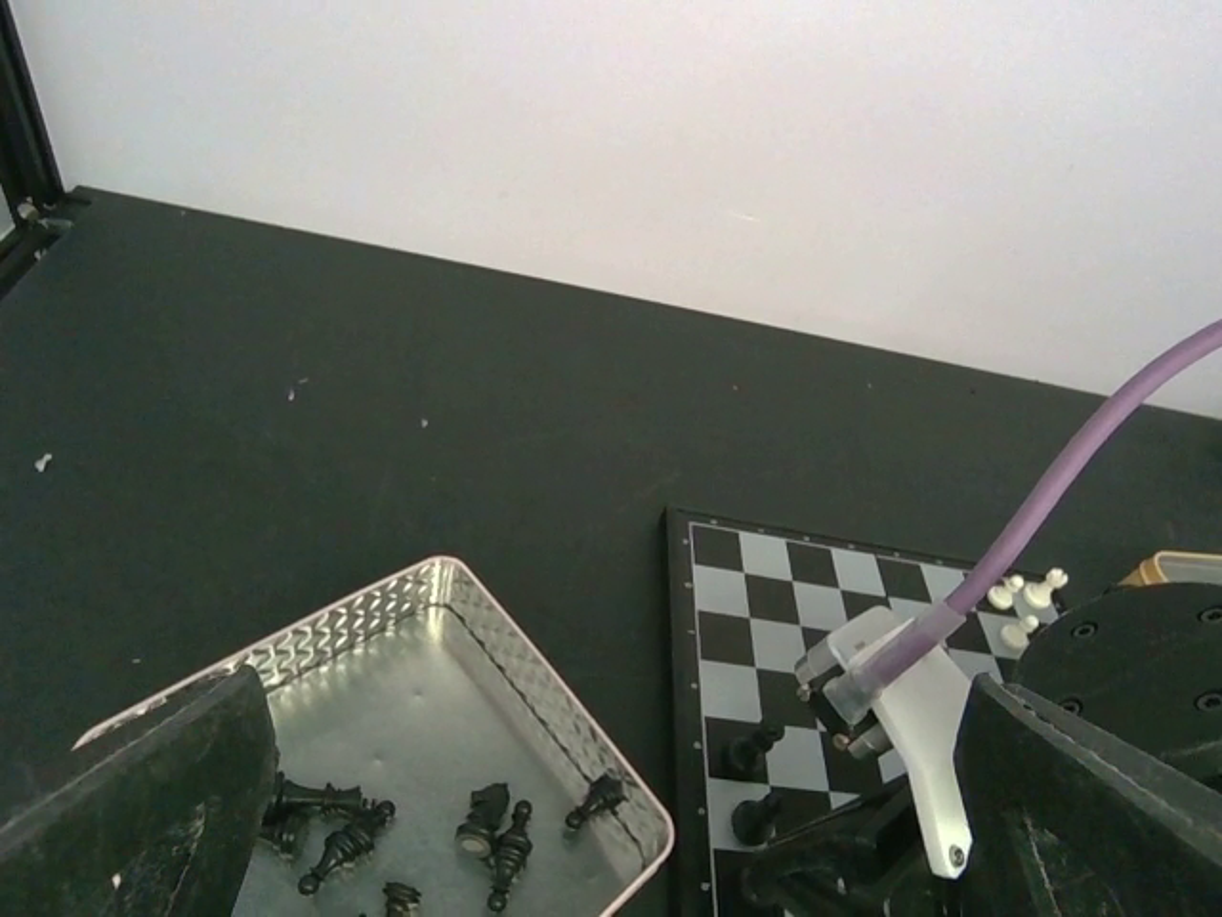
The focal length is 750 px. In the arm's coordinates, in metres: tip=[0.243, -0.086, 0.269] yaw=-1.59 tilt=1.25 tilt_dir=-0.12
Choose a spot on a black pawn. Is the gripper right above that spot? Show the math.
Black pawn: pixel (516, 845)
Spot straight below the gripper: below the image
Offset right in the image ≈ 0.025 m
Offset up in the image ≈ 0.064 m
Image right, in the arm's axes = (cos(yaw), sin(yaw)) = (cos(-1.59), sin(-1.59)) = (-0.019, -1.000)
Image up, in the arm's axes = (-sin(yaw), cos(yaw)) = (1.000, -0.019)
Move = offset right × image right + offset up × image up = 0.025 × (-0.019, -1.000) + 0.064 × (1.000, -0.019) = (0.064, -0.026) m
Goal = tip + move = (0.243, -0.086) + (0.064, -0.026) = (0.307, -0.112) m
Distance to move = √(0.064² + (-0.026)²) = 0.069 m
Lined up (within 0.02 m)? 0.069 ≥ 0.02, so no
